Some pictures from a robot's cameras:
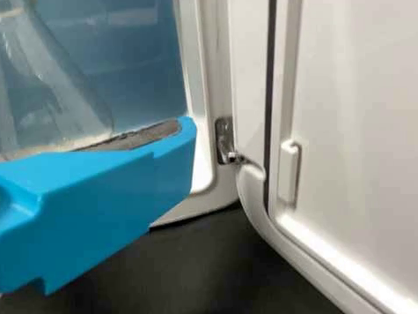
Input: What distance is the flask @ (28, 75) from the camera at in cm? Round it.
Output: 24 centimetres
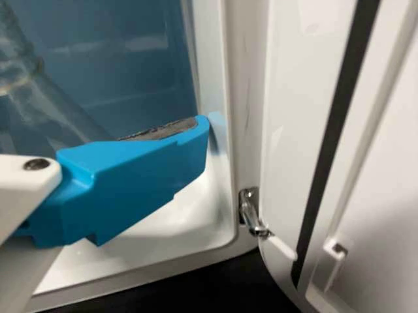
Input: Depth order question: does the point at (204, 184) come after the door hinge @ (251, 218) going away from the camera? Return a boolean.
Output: true
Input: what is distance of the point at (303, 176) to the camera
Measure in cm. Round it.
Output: 11 centimetres
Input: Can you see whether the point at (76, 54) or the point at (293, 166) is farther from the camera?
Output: the point at (76, 54)
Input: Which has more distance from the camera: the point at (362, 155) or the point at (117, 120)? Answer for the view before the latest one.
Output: the point at (117, 120)
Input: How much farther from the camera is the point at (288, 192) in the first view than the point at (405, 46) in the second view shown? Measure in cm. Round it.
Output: 13 centimetres
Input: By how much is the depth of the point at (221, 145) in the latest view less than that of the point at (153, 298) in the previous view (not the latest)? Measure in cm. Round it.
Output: 6 centimetres
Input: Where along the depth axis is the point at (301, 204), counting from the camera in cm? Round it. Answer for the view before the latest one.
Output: 20 centimetres
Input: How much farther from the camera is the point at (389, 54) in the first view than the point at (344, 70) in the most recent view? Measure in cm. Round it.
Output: 5 centimetres
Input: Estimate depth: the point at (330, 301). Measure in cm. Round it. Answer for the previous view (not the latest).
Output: 21 centimetres
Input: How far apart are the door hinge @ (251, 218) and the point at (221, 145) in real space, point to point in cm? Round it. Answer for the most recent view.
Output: 4 centimetres
